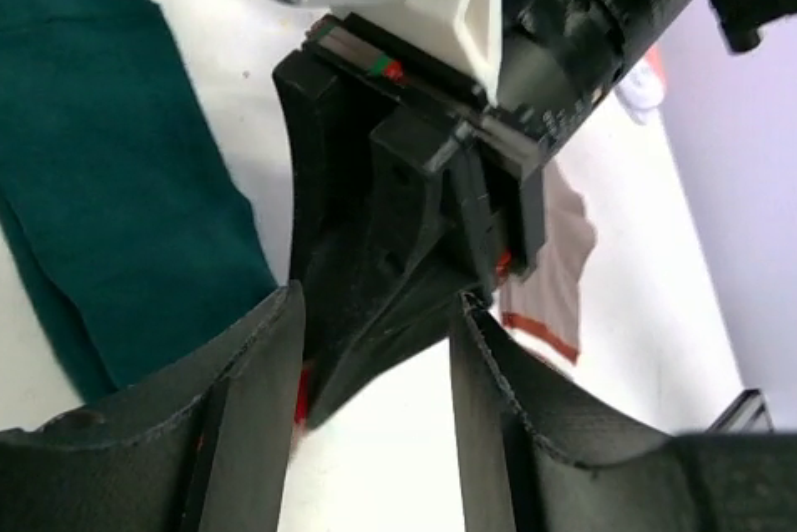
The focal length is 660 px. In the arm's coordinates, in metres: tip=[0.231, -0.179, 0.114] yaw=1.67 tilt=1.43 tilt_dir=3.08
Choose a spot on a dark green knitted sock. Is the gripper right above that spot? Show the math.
Dark green knitted sock: pixel (124, 214)
Where the gripper would land: (143, 378)
Offset right in the picture ≈ -0.020 m
Offset up in the picture ≈ 0.051 m
Picture right, in the arm's axes = (cos(yaw), sin(yaw)) = (cos(1.67), sin(1.67)) = (-0.099, 0.995)
Picture up, in the arm's axes = (-sin(yaw), cos(yaw)) = (-0.995, -0.099)
Move = offset right * picture right + offset up * picture up = -0.020 * (-0.099, 0.995) + 0.051 * (-0.995, -0.099) = (-0.049, -0.025) m
Goal = tip + move = (0.231, -0.179) + (-0.049, -0.025) = (0.182, -0.204) m
Distance to move = sqrt((-0.049)^2 + (-0.025)^2) = 0.055 m
Lined up (within 0.02 m)? 0.055 >= 0.02, so no
